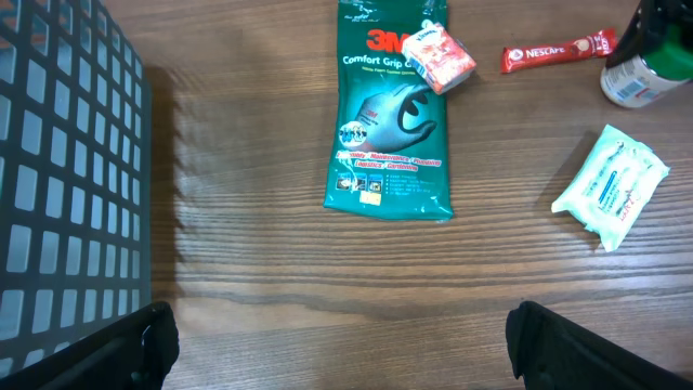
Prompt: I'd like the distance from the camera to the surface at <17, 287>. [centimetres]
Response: Roughly 19.3 centimeters.

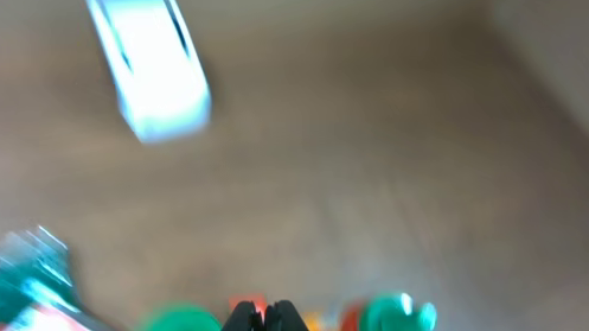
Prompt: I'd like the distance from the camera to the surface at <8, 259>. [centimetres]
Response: Roughly 29.1 centimeters.

